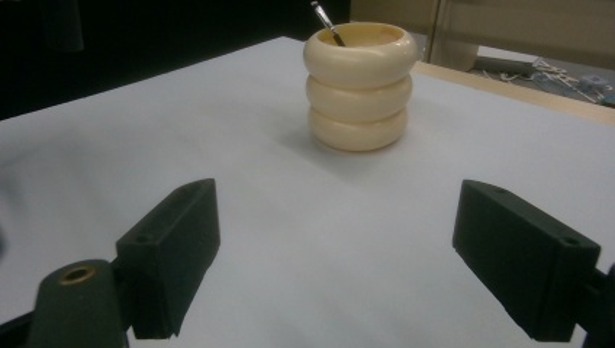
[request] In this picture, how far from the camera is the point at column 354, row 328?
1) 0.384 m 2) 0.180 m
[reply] 2
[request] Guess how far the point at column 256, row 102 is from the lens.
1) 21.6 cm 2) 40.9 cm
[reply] 2
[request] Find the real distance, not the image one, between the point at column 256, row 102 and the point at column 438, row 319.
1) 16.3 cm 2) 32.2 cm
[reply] 2
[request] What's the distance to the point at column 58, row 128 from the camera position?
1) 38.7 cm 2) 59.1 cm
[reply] 1
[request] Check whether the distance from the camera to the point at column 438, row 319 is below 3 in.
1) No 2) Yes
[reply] 1
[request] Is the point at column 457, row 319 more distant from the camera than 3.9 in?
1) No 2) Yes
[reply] 2
